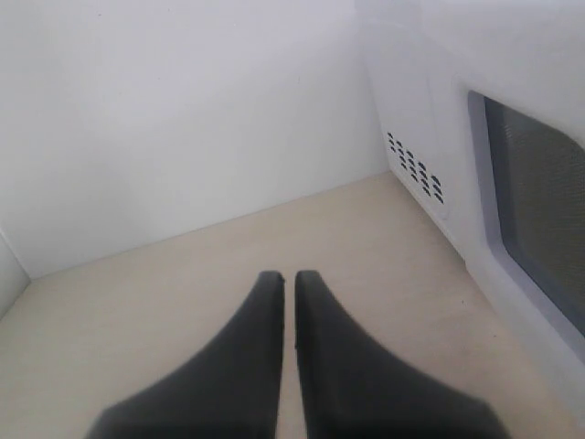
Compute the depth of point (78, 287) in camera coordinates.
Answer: 65.6cm.
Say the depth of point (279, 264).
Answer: 55.2cm.
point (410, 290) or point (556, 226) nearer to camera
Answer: Point (556, 226).
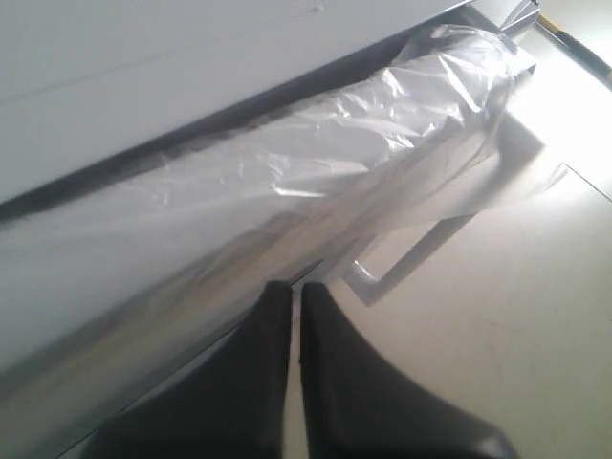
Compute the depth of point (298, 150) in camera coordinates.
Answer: 14.6cm.
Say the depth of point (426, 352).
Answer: 42.9cm.
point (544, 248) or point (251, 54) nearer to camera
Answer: Point (251, 54).
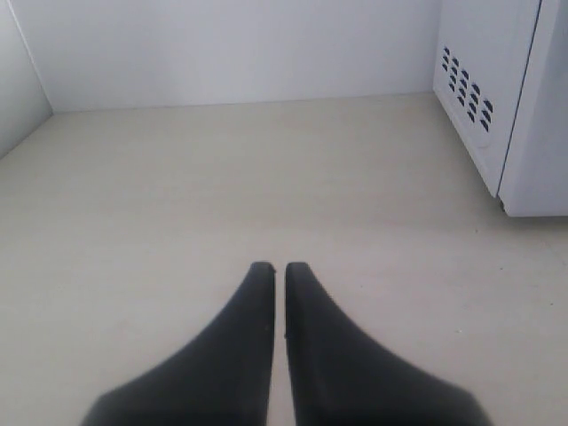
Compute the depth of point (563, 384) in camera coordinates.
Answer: 27.2cm.
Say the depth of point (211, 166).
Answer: 53.3cm.
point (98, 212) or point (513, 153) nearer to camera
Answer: Point (513, 153).
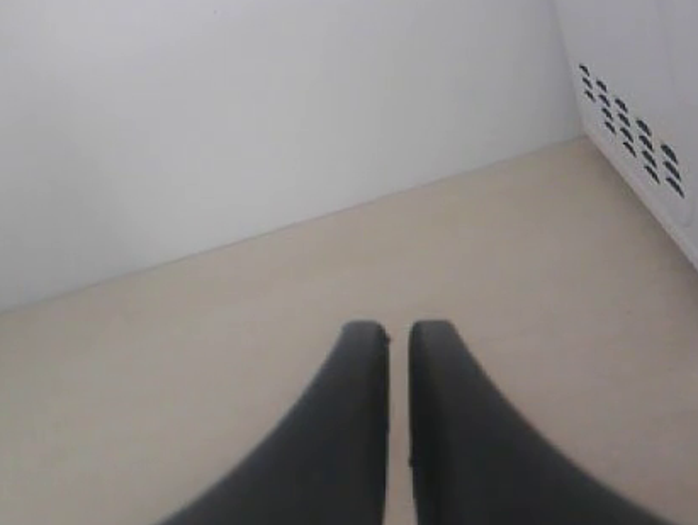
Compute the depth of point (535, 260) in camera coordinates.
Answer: 54.6cm.
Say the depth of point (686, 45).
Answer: 35.5cm.
